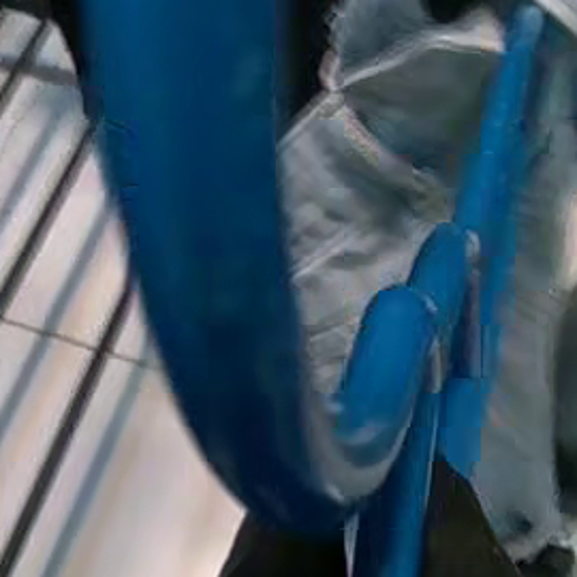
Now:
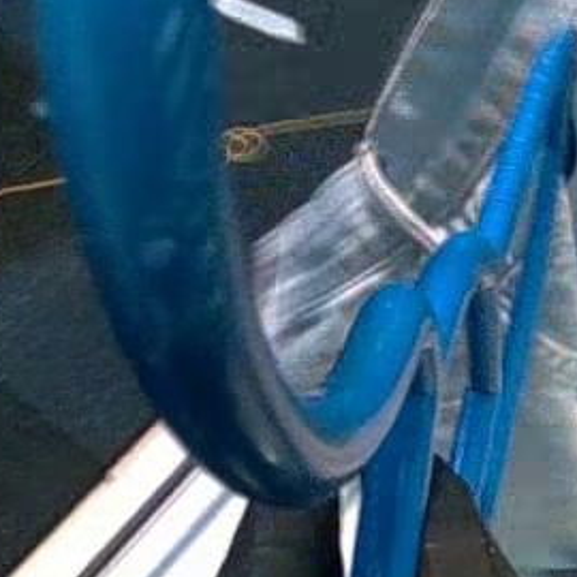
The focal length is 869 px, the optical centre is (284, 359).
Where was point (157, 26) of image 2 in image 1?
moved
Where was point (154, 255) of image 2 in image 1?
moved
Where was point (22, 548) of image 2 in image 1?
out of view
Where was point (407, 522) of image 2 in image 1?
on the gripper
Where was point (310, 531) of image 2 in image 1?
on the gripper
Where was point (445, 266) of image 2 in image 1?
on the gripper
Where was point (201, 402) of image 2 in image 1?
on the gripper
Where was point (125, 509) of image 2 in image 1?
out of view
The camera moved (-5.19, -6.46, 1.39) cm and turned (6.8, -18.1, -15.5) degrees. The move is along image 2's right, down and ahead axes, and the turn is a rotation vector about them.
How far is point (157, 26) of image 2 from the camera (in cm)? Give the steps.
Match in image 1: it moved, so can't triangulate
Depth by eye ~ 6.3 cm
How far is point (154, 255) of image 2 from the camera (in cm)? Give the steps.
Match in image 1: it moved, so can't triangulate
Depth by eye ~ 6.5 cm
